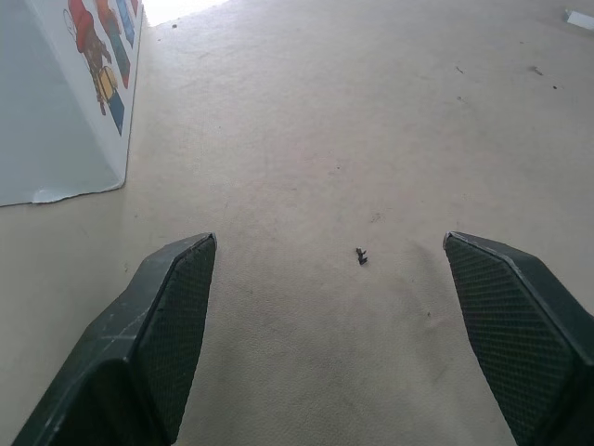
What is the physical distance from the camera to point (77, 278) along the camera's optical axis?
11.4cm

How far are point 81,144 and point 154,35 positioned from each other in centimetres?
12.5

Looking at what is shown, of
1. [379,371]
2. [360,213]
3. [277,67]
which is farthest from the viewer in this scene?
[277,67]

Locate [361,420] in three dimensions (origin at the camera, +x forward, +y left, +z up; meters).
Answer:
(0.093, -0.017, -0.050)

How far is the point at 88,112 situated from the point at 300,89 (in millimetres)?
99

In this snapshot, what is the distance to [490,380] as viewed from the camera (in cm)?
7.8

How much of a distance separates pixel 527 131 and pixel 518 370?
134mm

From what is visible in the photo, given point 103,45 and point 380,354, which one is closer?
point 380,354

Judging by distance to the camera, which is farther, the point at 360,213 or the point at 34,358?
the point at 360,213

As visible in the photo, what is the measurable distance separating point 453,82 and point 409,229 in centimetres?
10.4

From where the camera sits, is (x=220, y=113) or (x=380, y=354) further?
(x=220, y=113)

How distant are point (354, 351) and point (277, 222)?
51mm

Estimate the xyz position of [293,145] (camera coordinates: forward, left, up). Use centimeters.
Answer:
(15.3, 0.0, 3.3)

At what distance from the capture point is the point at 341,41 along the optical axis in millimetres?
210

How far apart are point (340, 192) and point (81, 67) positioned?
94 millimetres

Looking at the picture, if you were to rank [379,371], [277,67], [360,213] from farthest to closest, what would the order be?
[277,67] → [360,213] → [379,371]

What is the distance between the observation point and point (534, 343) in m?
0.064

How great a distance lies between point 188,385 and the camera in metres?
0.076

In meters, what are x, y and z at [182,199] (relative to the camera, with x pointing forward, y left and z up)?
(0.134, 0.041, 0.009)

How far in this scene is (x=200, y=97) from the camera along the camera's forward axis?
173mm

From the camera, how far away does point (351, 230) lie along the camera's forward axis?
128 mm

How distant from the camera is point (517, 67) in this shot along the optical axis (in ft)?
0.645

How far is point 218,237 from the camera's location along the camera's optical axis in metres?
0.124
